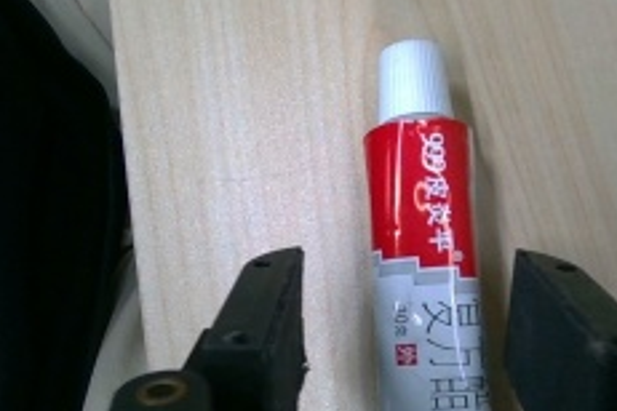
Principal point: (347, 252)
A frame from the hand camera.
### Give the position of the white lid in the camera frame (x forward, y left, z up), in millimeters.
[114, -12, 35]

